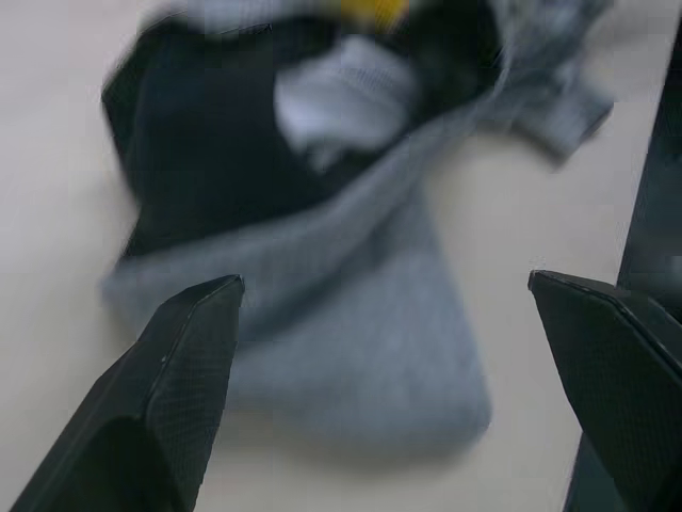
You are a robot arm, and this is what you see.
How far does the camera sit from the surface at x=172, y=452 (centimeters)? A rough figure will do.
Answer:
6cm, roughly.
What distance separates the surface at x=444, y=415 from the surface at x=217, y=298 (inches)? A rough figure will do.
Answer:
5in or so.
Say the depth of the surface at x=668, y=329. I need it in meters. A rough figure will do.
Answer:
Maybe 0.07m.
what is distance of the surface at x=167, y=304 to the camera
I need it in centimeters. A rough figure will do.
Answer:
It's 8cm away.
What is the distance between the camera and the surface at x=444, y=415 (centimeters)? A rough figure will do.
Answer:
The surface at x=444, y=415 sits about 18cm away.
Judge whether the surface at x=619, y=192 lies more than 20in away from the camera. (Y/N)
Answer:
N
